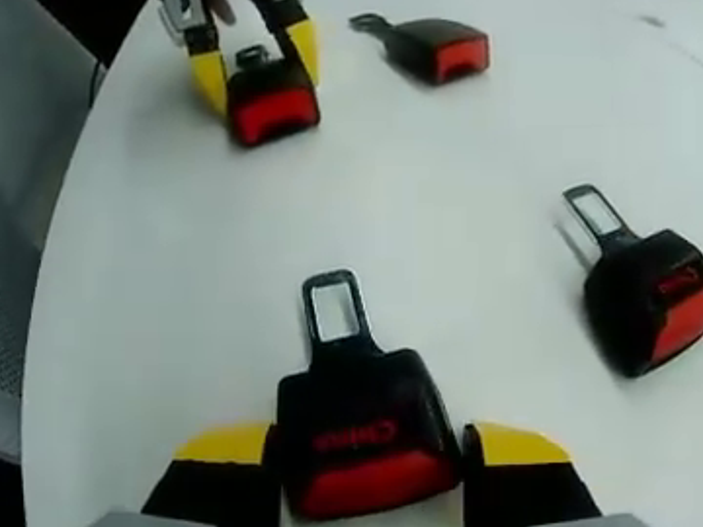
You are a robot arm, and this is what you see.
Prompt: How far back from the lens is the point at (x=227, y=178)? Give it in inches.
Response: 9.1 in

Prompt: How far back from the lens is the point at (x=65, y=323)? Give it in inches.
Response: 7.0 in

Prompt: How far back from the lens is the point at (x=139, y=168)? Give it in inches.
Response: 10.0 in

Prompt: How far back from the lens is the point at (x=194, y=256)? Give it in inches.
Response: 7.7 in

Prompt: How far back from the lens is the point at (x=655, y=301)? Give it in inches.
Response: 4.7 in

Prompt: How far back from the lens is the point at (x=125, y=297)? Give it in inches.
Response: 7.3 in

